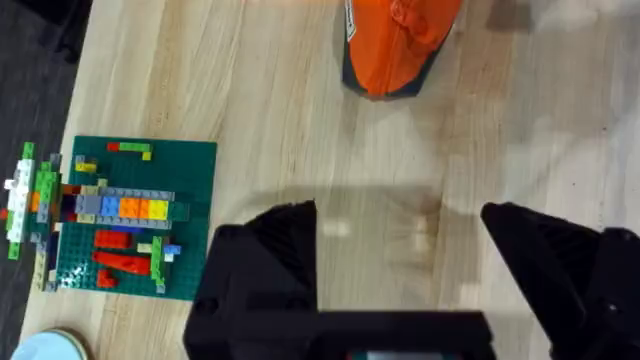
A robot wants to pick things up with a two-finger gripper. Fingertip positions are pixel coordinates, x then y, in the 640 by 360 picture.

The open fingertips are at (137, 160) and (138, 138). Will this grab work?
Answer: Yes

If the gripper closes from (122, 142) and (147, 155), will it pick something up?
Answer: No

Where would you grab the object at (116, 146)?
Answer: [[131, 164], [138, 134]]

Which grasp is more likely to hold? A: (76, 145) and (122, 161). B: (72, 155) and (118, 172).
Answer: B

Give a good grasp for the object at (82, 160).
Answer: [[90, 183], [99, 148]]

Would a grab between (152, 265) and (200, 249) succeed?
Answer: Yes

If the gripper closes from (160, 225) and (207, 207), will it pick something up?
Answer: No

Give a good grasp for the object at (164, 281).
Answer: [[138, 257], [201, 249]]

